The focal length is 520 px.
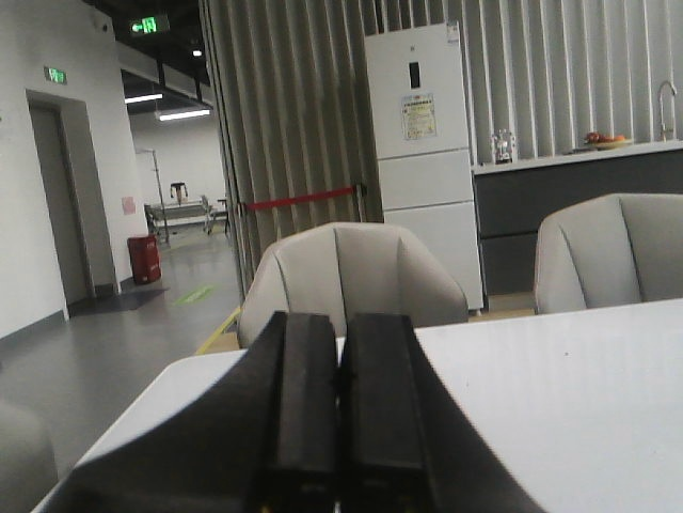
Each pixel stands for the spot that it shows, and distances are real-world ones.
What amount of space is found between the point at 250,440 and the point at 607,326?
2.833ft

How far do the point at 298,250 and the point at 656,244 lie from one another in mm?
760

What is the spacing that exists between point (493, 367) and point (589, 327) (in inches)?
8.23

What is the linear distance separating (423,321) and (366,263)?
0.186m

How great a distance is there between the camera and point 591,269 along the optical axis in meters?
1.076

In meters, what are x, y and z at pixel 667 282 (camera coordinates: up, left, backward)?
(-0.100, -0.655, -1.064)

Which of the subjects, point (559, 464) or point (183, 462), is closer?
point (183, 462)

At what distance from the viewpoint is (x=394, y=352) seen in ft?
0.325

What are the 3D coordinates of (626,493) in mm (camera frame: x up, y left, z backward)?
(-214, -234, -433)

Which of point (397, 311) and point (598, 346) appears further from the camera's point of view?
point (397, 311)

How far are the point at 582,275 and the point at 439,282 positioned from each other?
285 millimetres

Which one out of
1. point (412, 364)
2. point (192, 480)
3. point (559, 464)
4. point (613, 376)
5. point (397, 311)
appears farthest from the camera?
point (397, 311)

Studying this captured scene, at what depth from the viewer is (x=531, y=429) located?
0.550 meters

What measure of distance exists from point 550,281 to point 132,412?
0.769m

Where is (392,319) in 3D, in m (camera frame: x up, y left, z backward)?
(-0.018, -0.011, -0.112)

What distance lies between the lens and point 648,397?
0.583 meters

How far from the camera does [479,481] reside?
0.069 metres

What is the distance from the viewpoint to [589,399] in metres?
0.598

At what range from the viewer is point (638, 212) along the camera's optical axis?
43.60 inches

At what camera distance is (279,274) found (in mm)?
1181

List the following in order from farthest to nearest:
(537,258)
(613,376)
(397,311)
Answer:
(397,311) > (537,258) > (613,376)

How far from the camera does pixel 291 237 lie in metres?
1.250

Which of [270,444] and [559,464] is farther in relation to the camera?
[559,464]
